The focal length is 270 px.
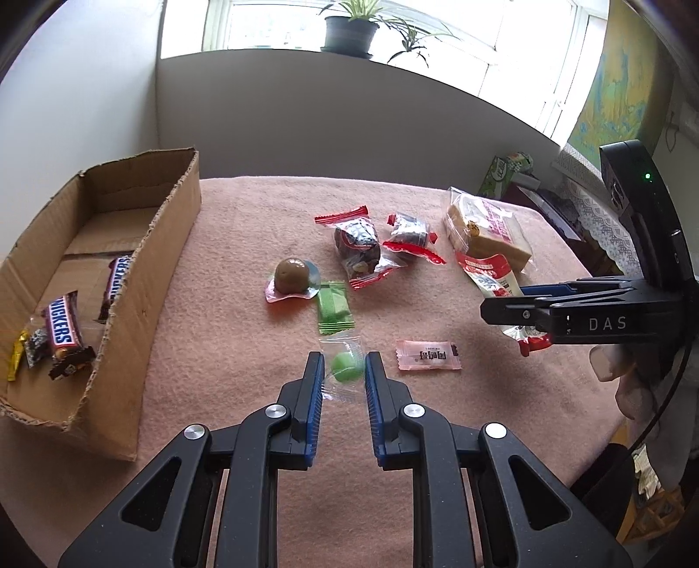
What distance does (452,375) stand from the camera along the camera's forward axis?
0.166 m

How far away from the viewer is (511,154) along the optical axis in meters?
0.766

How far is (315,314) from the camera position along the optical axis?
182mm

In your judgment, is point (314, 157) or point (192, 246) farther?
point (314, 157)

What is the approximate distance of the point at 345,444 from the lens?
12.5 centimetres

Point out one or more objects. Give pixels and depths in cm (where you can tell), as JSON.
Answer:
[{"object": "pink candy", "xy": [427, 355], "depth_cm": 16.8}, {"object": "green wafer packet", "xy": [334, 312], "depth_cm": 18.1}, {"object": "brown ball candy", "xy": [290, 275], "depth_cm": 18.4}, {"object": "clear wrapper", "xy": [347, 368]}, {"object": "cardboard box", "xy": [143, 271], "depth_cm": 11.6}]

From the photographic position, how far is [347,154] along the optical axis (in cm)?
69.8

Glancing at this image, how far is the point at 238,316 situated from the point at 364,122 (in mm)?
676

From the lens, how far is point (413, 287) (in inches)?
8.61

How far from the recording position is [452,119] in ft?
2.162

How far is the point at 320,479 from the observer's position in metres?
0.110

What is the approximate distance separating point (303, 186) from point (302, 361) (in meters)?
0.218

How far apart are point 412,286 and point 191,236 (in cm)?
19.9

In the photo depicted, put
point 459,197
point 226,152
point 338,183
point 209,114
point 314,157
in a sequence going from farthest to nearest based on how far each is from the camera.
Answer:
point 314,157 → point 226,152 → point 209,114 → point 338,183 → point 459,197

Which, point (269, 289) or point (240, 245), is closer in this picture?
point (269, 289)

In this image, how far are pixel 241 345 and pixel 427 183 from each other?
0.857 meters

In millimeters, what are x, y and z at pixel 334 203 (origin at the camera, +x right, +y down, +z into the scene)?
(-11, -94, 282)

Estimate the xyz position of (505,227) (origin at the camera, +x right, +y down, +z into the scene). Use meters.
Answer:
(0.186, -0.073, 0.265)
